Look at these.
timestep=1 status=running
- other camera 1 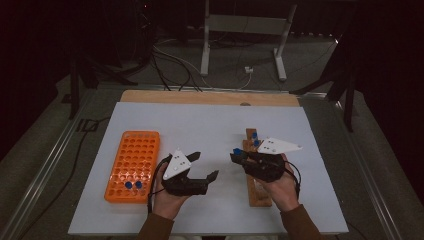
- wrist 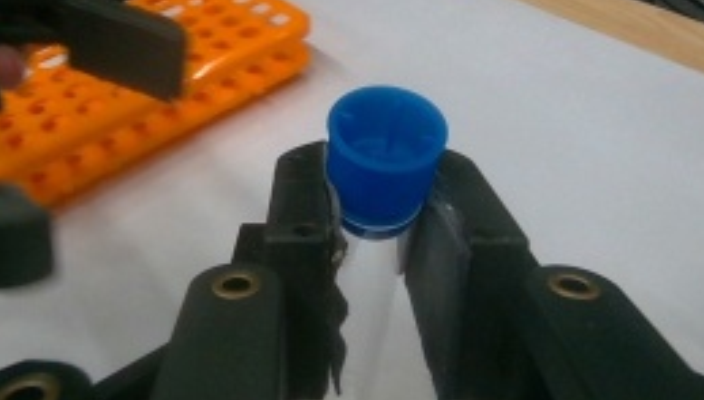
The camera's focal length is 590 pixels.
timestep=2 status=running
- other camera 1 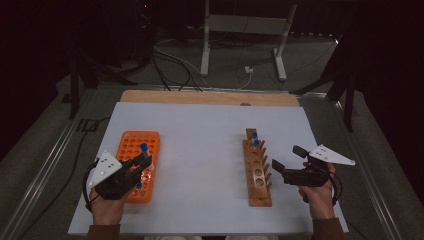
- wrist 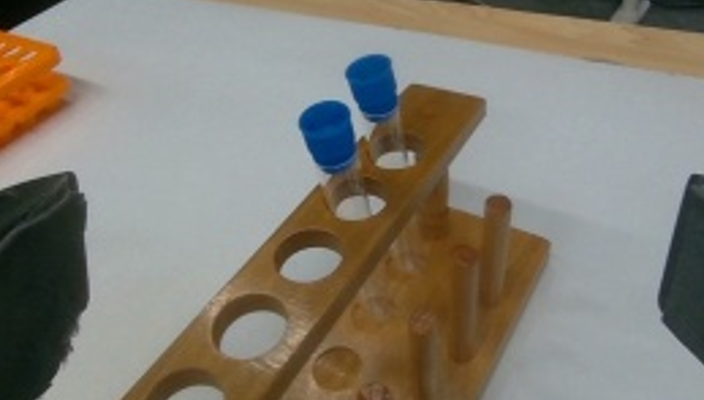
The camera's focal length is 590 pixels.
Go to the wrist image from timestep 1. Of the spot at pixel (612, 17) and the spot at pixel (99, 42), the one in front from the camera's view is the spot at pixel (99, 42).
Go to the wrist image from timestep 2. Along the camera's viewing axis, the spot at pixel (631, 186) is thirty-two centimetres out.
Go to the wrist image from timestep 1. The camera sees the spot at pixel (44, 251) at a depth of twelve centimetres.
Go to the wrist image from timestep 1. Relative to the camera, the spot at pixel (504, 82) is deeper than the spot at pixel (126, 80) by twenty-three centimetres.
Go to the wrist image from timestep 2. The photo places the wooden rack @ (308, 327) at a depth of seventeen centimetres.
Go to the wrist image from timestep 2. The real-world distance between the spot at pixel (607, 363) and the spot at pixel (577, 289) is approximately four centimetres.
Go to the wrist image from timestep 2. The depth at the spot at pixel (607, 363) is twenty-five centimetres.
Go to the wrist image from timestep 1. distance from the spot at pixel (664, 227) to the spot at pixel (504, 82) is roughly fourteen centimetres
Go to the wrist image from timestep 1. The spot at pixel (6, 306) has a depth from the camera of thirty centimetres.
